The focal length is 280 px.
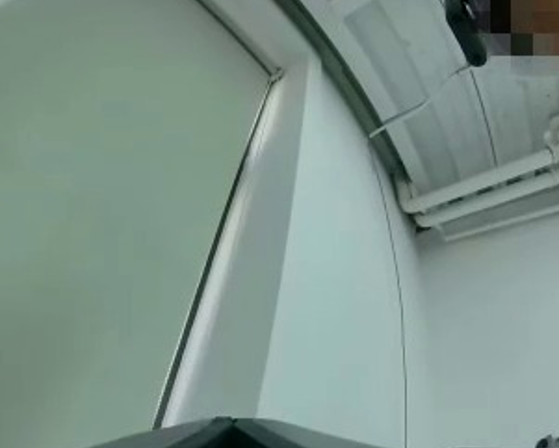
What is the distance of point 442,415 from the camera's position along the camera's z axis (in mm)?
1195

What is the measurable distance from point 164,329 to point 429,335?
5.288 feet

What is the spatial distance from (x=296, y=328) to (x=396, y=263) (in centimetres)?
89.2

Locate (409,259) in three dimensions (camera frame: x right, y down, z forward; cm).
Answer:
(70.6, 17.0, 149.9)

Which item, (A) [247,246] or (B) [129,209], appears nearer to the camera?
(B) [129,209]

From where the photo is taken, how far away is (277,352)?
384 mm

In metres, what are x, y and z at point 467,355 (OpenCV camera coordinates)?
(1.065, 0.661, 1.342)

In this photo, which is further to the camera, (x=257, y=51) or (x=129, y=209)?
(x=257, y=51)

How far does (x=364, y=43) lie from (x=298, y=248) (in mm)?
1366

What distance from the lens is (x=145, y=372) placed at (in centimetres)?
38.6

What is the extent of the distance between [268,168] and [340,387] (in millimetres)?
556

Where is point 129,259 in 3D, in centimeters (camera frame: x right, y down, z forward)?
(-26.0, 5.4, 44.0)

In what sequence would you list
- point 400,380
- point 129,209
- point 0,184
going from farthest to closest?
point 400,380 → point 129,209 → point 0,184

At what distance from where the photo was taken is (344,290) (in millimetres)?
651

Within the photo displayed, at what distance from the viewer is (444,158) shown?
5.925 feet

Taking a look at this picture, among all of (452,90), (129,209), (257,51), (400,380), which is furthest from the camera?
(452,90)

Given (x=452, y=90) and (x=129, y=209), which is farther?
(x=452, y=90)

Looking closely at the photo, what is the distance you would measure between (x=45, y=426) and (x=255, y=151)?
860 millimetres

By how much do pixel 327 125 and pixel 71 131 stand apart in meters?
0.813

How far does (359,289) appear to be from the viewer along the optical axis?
73.2 centimetres

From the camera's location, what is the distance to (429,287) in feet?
5.679

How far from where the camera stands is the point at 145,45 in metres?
0.673

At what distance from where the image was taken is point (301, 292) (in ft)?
1.602
